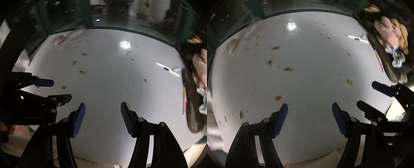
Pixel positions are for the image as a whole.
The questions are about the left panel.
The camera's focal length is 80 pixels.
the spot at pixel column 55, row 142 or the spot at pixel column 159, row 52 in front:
spot at pixel column 55, row 142
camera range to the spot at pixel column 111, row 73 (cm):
32
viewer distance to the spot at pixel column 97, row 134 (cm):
21
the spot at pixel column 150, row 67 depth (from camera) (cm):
33
